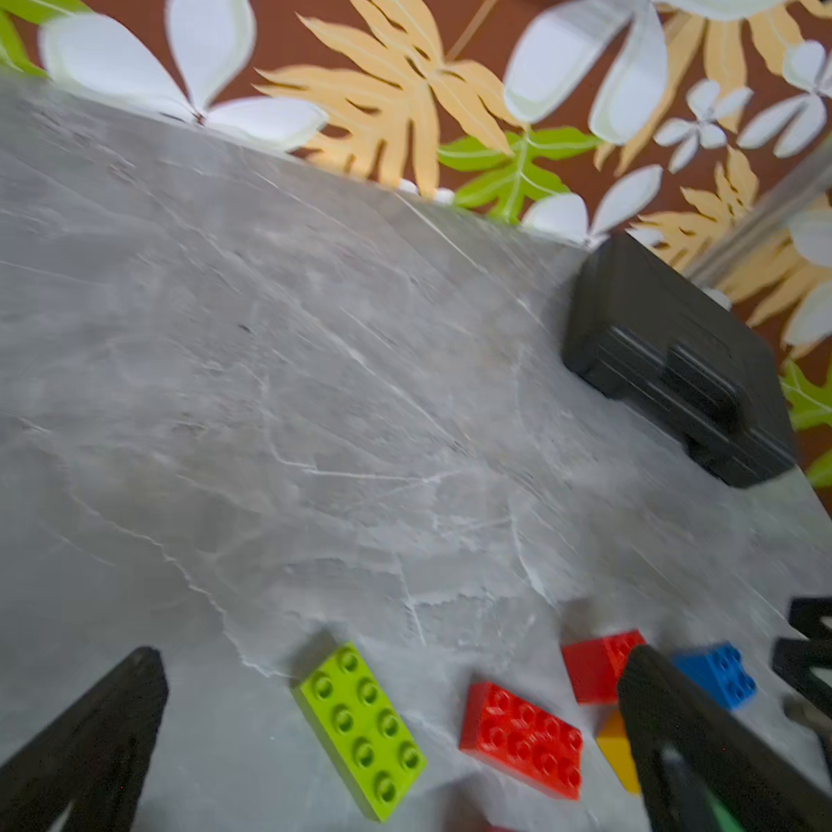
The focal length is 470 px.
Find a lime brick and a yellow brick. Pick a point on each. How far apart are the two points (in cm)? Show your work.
Lime brick: at (363, 735), depth ≈ 21.5 cm
Yellow brick: at (609, 740), depth ≈ 28.3 cm
Offset across the image ≈ 15.3 cm
Depth offset = 28.3 − 21.5 = 6.8 cm
Total distance = √(offset across the image² + depth offset²) = √(15.3² + 6.8²) = 16.7 cm
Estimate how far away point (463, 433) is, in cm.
35.9
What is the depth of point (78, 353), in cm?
26.4
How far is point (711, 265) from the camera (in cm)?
70.9
